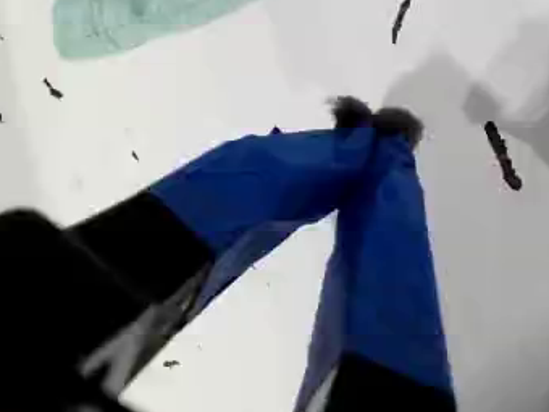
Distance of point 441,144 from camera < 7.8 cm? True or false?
False

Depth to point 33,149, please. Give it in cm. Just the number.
27.3

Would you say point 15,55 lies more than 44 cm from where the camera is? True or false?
False

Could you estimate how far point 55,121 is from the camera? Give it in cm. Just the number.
26.3

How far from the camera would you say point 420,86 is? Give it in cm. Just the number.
17.1

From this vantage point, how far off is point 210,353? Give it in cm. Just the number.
23.1

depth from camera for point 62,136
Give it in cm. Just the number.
26.1

